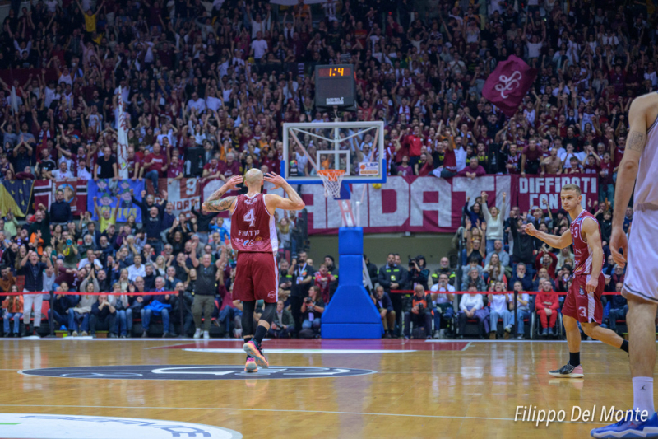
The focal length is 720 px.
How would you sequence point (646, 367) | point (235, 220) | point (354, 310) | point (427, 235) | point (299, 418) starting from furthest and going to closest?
point (427, 235)
point (354, 310)
point (235, 220)
point (299, 418)
point (646, 367)

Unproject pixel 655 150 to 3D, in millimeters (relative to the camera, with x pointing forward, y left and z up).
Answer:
(4348, -1966, 416)

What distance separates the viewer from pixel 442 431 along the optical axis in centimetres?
435

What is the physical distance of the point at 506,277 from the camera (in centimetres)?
1631

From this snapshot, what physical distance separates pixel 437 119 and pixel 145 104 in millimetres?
8837

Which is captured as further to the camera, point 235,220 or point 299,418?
point 235,220

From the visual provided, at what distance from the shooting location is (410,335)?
1559cm

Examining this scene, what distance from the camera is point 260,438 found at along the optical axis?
4.16 m

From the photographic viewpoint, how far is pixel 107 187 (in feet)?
63.2

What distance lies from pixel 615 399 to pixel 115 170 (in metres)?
16.4

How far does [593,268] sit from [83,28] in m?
22.0

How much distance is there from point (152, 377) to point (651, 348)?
497 centimetres

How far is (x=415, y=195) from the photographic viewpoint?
18.3 metres

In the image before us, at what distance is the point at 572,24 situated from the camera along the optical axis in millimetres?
22016

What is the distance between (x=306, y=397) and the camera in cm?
587

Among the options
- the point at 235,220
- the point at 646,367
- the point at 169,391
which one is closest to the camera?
the point at 646,367

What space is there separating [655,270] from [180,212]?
51.5ft

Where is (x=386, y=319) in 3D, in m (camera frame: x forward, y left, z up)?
(15.91, -1.26, -2.19)

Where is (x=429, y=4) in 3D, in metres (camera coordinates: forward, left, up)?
(24.27, -3.39, 7.22)

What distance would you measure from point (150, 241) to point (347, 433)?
14861 mm

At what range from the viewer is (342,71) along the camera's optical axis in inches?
589

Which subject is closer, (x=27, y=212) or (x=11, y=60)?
(x=27, y=212)

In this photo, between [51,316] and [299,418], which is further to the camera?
[51,316]
